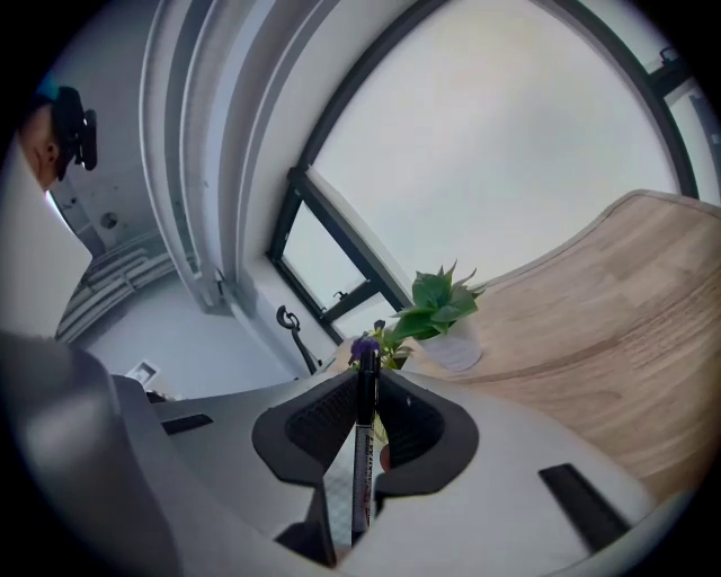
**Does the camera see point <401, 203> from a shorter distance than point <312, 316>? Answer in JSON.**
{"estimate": true}

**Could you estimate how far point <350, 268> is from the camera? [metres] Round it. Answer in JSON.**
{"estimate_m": 1.16}

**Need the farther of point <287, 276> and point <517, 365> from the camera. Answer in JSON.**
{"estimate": "point <287, 276>"}

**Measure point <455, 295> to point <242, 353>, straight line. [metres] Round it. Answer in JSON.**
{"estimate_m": 2.44}

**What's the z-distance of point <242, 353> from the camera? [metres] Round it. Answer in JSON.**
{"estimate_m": 1.78}

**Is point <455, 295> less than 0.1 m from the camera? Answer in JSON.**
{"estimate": false}

